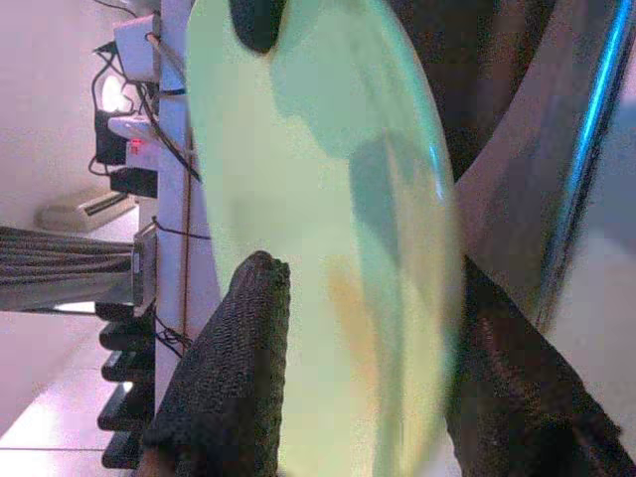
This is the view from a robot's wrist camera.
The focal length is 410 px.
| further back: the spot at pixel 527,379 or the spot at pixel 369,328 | the spot at pixel 369,328 |
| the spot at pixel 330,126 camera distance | 5 inches |
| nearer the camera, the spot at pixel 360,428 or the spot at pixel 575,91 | the spot at pixel 575,91 |
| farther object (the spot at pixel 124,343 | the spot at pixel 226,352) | the spot at pixel 124,343 |
